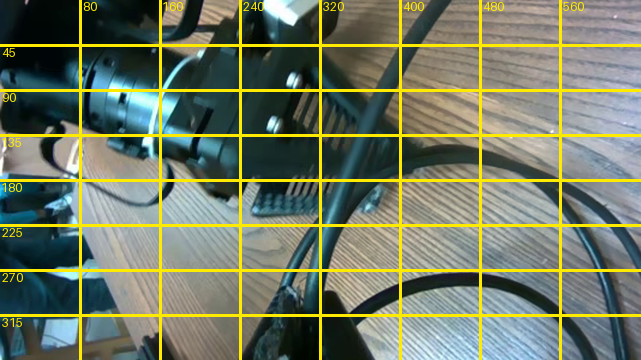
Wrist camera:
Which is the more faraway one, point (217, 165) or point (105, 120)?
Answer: point (105, 120)
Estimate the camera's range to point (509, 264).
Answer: 206 mm
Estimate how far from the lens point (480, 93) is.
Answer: 220 mm
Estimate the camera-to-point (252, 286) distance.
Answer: 349 mm
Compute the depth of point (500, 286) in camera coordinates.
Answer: 200 mm
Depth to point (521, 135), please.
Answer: 205 mm
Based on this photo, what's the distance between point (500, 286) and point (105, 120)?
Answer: 214 mm
